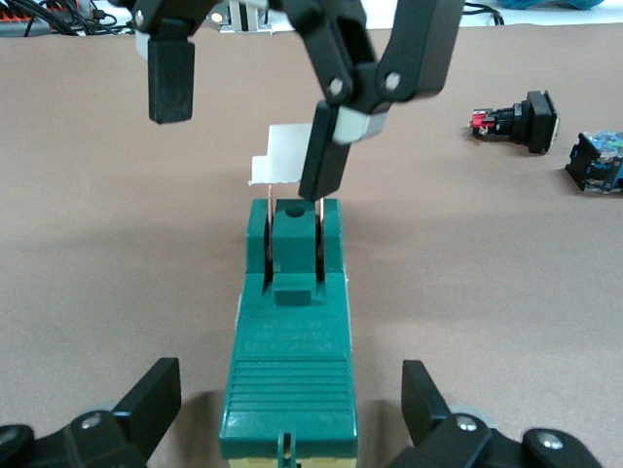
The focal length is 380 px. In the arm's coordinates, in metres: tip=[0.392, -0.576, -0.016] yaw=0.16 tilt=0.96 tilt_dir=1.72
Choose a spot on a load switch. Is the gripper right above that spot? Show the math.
Load switch: pixel (292, 331)
Going straight down, the gripper lands at: (290, 381)
Gap right in the picture ≈ 0.003 m
Gap up in the picture ≈ 0.001 m
Picture right, in the arm's axes = (cos(yaw), sin(yaw)) = (cos(0.16), sin(0.16)) = (0.987, 0.159)
Picture up, in the arm's axes = (-sin(yaw), cos(yaw)) = (-0.159, 0.987)
Move = gap right × picture right + gap up × picture up = 0.003 × (0.987, 0.159) + 0.001 × (-0.159, 0.987) = (0.003, 0.001) m
Target = tip + move = (0.392, -0.576) + (0.003, 0.001) = (0.395, -0.575) m
Length of the move = √(0.003² + 0.001²) = 0.003 m
Lined up (within 0.02 m)? 0.003 < 0.02, so yes
